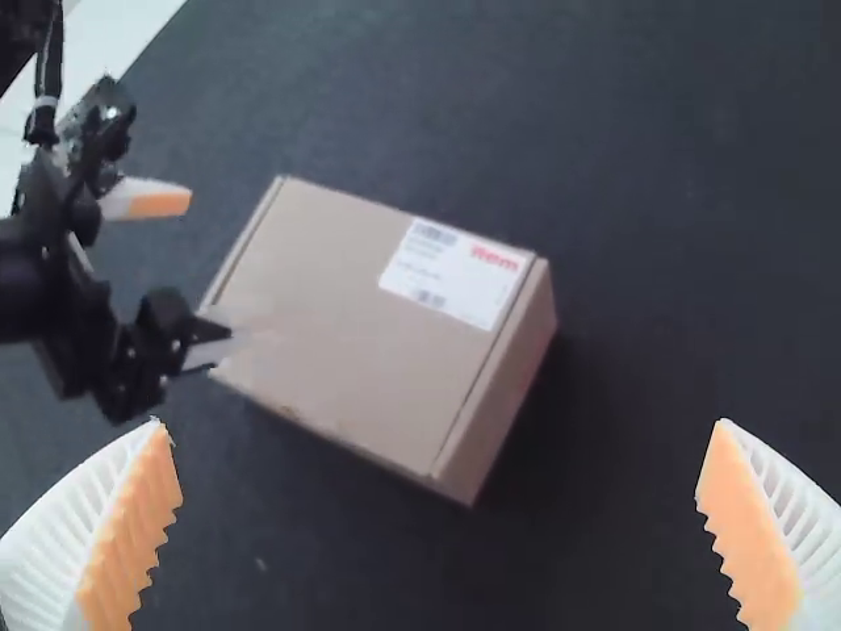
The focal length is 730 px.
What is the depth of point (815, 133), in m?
0.469
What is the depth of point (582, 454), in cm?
41.7
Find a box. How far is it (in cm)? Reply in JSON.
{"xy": [386, 335], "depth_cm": 37.3}
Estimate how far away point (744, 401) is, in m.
0.406
